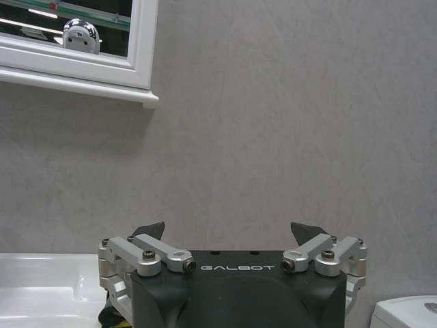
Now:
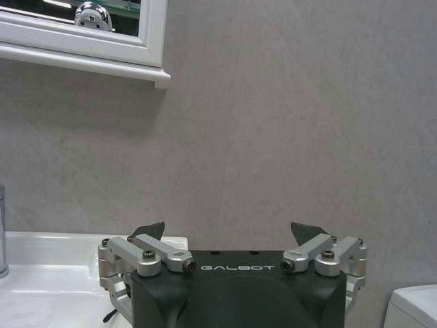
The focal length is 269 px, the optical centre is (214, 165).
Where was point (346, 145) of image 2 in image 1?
[329, 163]
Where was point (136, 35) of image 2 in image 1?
[125, 57]
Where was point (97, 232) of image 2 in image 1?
[84, 252]
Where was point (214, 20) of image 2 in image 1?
[202, 43]
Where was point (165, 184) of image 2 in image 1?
[152, 203]
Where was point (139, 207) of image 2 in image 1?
[126, 225]
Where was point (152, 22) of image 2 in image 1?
[141, 46]
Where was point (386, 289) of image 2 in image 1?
[369, 301]
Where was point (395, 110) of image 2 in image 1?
[374, 129]
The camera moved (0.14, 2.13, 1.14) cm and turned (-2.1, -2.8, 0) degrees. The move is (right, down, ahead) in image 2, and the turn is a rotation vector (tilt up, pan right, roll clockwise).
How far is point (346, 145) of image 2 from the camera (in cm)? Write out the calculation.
Match in image 1: (329, 163)
Lens distortion: small
Corrected for the turn = (329, 163) rotated by (2.1, 2.8, 0) degrees = (345, 153)
Disparity in y = 153 - 145 = 8 px, too small to triangulate
Estimated depth ≈ 77.1 cm
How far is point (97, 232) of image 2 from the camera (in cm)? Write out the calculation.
Match in image 1: (84, 252)
Lens distortion: small
Corrected for the turn = (84, 252) rotated by (2.1, 2.8, 0) degrees = (101, 239)
Disparity in y = 239 - 232 = 7 px, too small to triangulate
Estimated depth ≈ 65.2 cm
